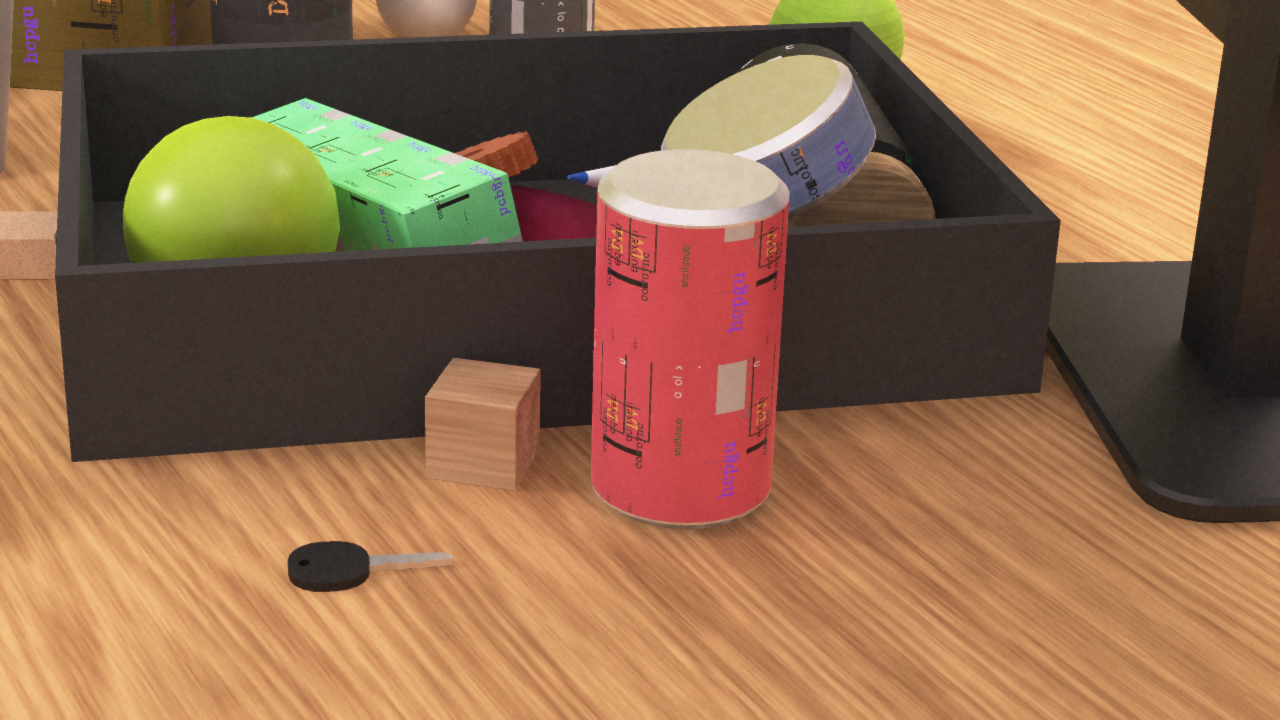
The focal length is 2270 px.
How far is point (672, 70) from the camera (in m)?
1.09
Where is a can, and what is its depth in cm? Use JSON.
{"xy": [785, 124], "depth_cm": 90.0}
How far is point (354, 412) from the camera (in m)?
0.85
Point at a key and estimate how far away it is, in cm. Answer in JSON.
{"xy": [348, 565], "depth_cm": 76.9}
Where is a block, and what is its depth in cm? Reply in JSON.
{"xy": [482, 423], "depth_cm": 81.7}
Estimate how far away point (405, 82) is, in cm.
106.5
